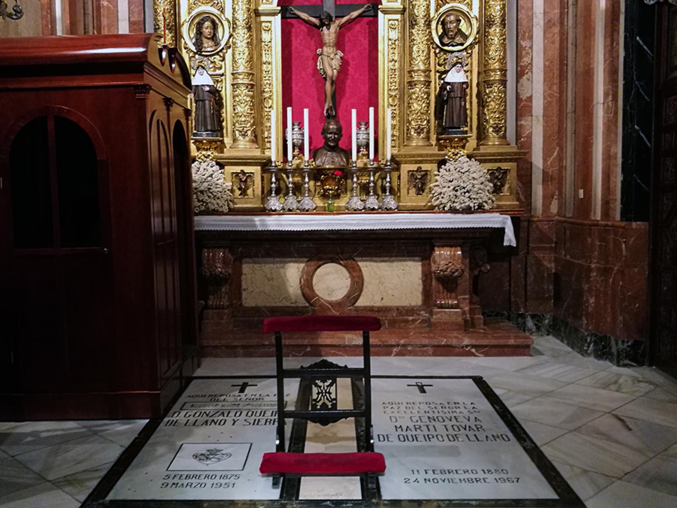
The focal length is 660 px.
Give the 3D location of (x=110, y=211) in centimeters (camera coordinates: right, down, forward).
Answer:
(-162, -30, 463)

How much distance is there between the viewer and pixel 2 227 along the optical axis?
4.63m

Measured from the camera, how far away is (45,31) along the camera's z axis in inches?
250

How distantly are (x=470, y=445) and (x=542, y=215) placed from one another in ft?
14.3

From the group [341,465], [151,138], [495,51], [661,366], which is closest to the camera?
[341,465]

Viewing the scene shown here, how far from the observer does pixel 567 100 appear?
755 cm

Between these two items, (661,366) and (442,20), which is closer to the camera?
(661,366)

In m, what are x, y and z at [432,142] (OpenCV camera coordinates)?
(1.13, -1.33, 7.87)

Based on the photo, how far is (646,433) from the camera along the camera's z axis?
4546 mm

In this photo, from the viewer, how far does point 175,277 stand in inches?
217

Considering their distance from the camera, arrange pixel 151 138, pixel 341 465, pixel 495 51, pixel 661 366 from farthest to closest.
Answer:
1. pixel 495 51
2. pixel 661 366
3. pixel 151 138
4. pixel 341 465

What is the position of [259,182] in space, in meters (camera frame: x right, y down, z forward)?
(-0.92, -0.83, 7.60)

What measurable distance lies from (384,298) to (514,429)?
268 cm

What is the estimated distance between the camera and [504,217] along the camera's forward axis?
6.77m

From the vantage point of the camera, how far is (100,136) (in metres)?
4.61

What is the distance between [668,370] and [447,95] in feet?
11.9

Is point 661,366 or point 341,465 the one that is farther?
point 661,366

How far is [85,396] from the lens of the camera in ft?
15.5

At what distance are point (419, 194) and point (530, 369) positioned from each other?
8.22ft

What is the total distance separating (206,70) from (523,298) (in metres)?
4.64

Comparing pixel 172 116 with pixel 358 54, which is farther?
pixel 358 54

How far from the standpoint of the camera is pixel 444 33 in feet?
25.4

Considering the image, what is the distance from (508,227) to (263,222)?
251 cm
